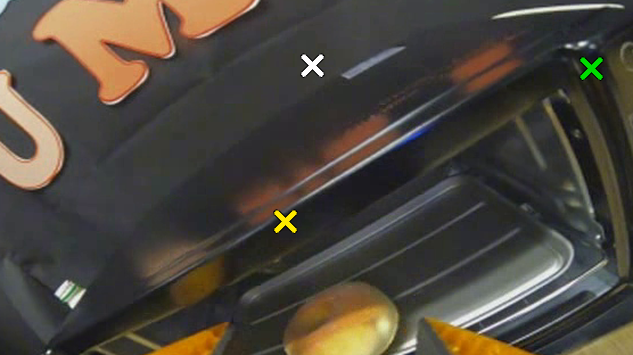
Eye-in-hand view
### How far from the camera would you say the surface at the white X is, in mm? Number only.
656

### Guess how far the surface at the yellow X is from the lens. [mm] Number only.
123

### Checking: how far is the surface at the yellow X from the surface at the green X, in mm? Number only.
121

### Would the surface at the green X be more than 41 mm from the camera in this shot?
Yes.

